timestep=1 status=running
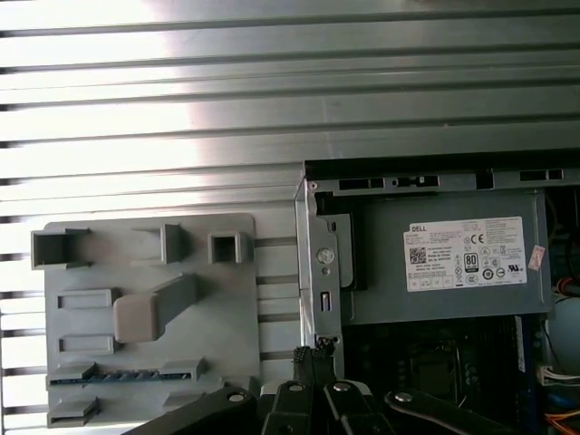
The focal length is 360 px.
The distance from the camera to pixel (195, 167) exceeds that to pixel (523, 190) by 6.1 inches.
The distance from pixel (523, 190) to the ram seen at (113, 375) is 15.4 inches.
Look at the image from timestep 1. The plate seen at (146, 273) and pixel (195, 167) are 4.8 inches apart.
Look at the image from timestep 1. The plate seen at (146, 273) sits 14.6 inches from the camera.
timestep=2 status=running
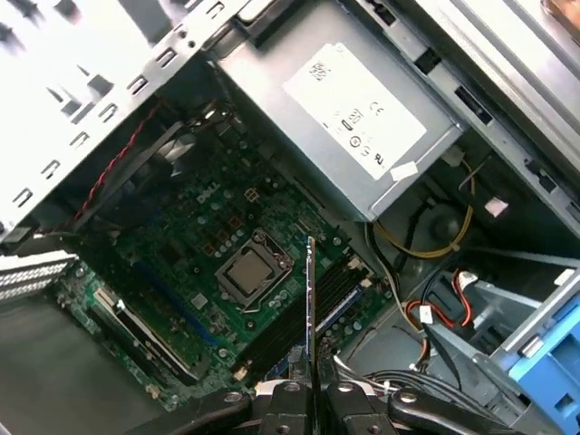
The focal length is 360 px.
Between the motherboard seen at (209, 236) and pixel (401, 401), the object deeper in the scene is the motherboard seen at (209, 236).
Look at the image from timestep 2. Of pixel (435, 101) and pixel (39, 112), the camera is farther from pixel (39, 112).
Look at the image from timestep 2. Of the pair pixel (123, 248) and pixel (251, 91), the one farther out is pixel (123, 248).
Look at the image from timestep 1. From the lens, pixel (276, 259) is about 14.9 inches away.
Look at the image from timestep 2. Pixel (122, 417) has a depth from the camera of 12.1 inches.
